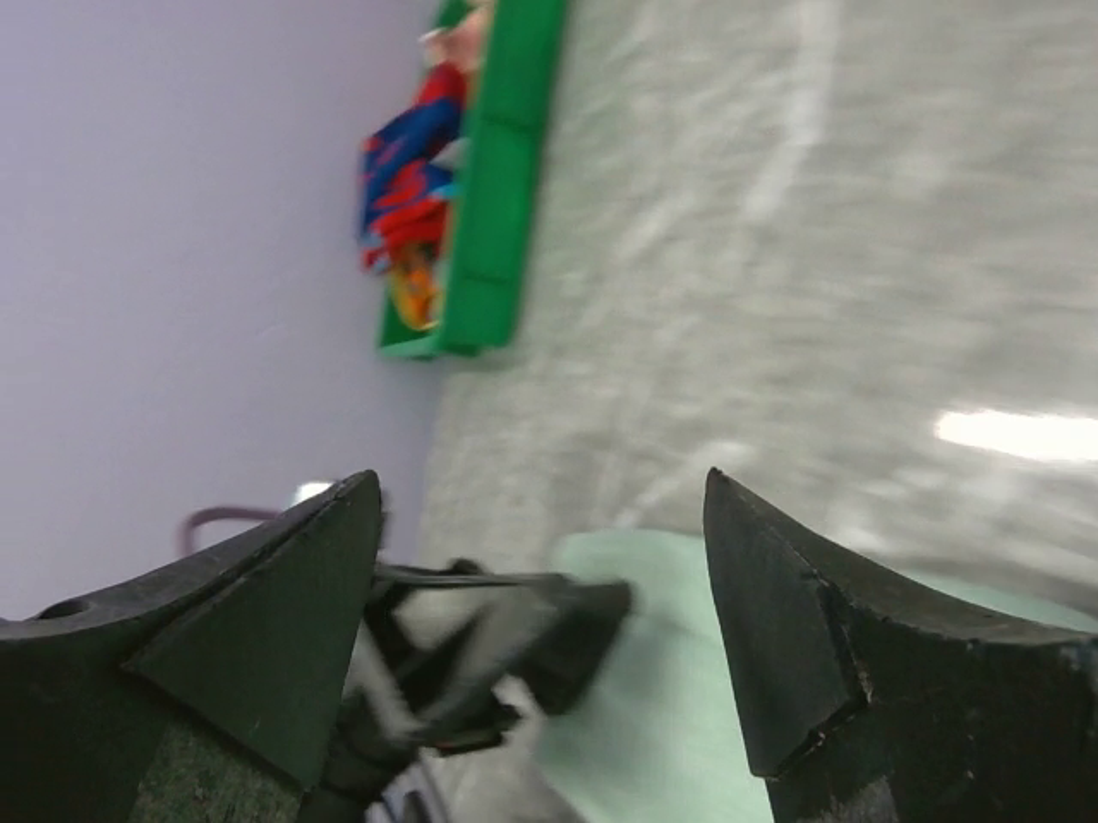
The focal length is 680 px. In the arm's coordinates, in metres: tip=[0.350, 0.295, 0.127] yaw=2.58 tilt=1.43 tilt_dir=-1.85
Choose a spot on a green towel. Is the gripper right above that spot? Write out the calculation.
Green towel: pixel (649, 750)
Going straight down, the gripper lands at: (915, 538)
Gap right in the image ≈ -0.134 m
Gap up in the image ≈ -0.068 m
Image right, in the arm's axes = (cos(yaw), sin(yaw)) = (cos(2.58), sin(2.58)) = (-0.846, 0.533)
Image up, in the arm's axes = (-sin(yaw), cos(yaw)) = (-0.533, -0.846)
Move = gap right × image right + gap up × image up = -0.134 × (-0.846, 0.533) + (-0.068) × (-0.533, -0.846) = (0.150, -0.014) m
Goal = tip + move = (0.350, 0.295) + (0.150, -0.014) = (0.500, 0.281) m
Length of the move = √(0.150² + (-0.014)²) = 0.151 m
Lined up (within 0.02 m)? 0.151 ≥ 0.02, so no
